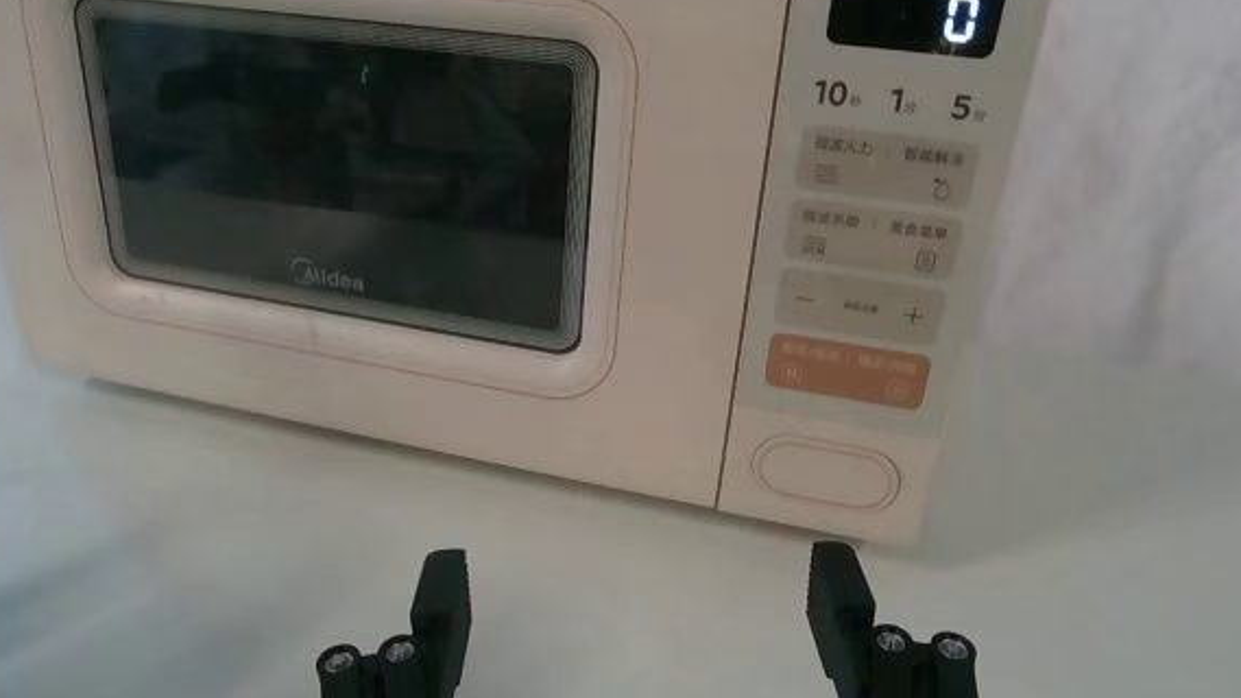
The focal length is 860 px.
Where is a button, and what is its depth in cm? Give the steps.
Location: (825, 472)
Endpoints: (756, 463), (897, 483)
Size in pixels = sqrt((897 - 756)^2 + (483 - 463)^2) = 142 px
Real size: about 5.5 cm
Distance from the camera = focal length * real size / size in pixels = 860 * 5.5 / 142 = 33.3 cm
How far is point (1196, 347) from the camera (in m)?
0.612
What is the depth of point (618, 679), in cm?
29.3
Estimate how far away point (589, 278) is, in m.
0.339
